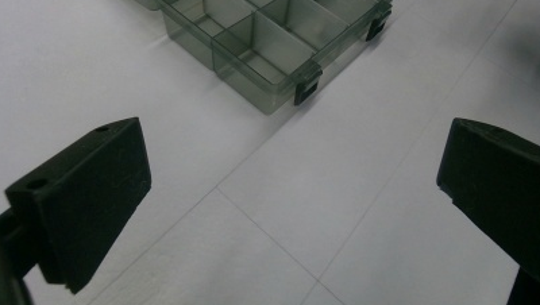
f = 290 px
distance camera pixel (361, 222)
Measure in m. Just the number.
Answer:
0.210
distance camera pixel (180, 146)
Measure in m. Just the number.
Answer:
0.220
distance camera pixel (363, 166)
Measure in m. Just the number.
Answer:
0.232
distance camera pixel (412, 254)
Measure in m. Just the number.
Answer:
0.204
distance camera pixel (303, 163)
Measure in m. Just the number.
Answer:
0.226
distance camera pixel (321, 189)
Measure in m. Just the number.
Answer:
0.218
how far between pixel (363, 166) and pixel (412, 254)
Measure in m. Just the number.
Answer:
0.071
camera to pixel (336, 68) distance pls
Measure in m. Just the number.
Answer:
0.278
